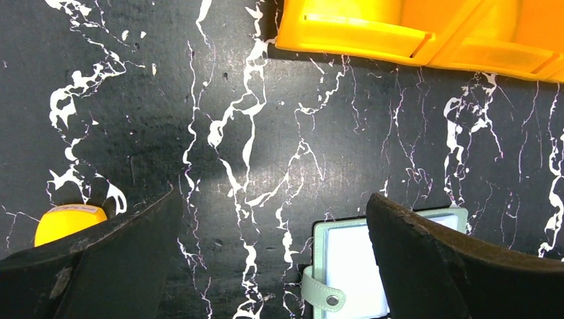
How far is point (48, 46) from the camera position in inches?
7.99

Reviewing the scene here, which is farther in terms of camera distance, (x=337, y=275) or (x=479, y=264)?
(x=337, y=275)

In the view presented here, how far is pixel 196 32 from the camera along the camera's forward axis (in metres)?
0.23

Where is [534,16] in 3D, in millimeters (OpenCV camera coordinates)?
(221, -125, 273)

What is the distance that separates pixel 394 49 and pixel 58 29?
0.756 ft

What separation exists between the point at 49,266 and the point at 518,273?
0.09 m

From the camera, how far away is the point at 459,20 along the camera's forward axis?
0.21 meters

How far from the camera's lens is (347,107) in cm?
26.4

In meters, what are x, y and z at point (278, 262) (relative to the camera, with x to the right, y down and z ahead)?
(-0.003, 0.091, 0.274)

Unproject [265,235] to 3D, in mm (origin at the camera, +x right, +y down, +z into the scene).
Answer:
(-14, 65, 266)

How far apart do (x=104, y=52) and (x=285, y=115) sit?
0.452ft

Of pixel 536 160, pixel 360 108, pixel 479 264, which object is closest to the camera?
pixel 479 264

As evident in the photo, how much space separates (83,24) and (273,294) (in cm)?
25.7

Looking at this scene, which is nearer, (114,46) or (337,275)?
(114,46)

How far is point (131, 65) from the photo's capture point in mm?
218

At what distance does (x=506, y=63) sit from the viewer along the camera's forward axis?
0.25 m

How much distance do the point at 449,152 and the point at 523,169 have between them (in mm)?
98

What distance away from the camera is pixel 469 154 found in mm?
305

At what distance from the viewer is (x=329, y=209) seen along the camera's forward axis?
27.7 cm

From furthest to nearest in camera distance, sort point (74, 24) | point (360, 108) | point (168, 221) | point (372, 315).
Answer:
point (372, 315), point (360, 108), point (74, 24), point (168, 221)

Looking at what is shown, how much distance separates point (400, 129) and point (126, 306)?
253 millimetres

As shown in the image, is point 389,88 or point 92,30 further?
point 389,88

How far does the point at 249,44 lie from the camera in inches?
9.26
